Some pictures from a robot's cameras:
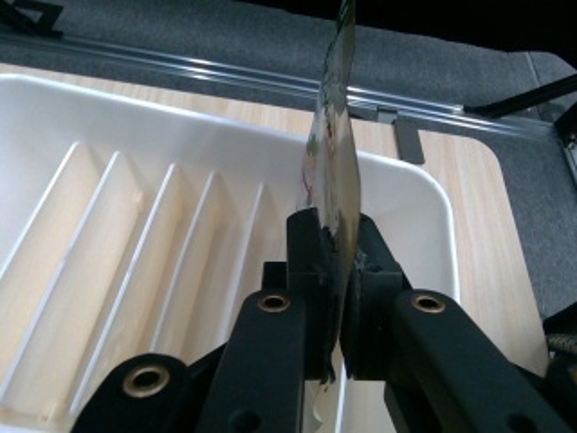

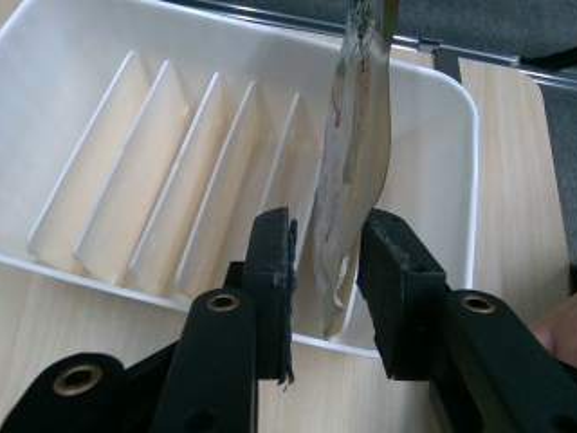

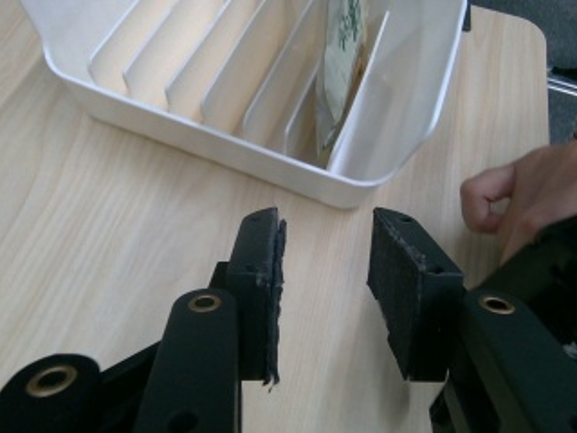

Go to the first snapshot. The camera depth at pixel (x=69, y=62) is four feet.
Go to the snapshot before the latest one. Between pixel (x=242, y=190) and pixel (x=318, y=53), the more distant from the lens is pixel (x=242, y=190).
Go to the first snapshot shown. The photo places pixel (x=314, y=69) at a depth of four feet.
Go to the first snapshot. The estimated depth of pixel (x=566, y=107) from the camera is five feet.
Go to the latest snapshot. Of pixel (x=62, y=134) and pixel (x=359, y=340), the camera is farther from pixel (x=62, y=134).
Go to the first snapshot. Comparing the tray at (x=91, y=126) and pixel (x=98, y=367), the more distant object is the tray at (x=91, y=126).
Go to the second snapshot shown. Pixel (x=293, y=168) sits one foot from the camera.
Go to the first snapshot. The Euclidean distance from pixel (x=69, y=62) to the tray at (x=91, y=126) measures four feet.
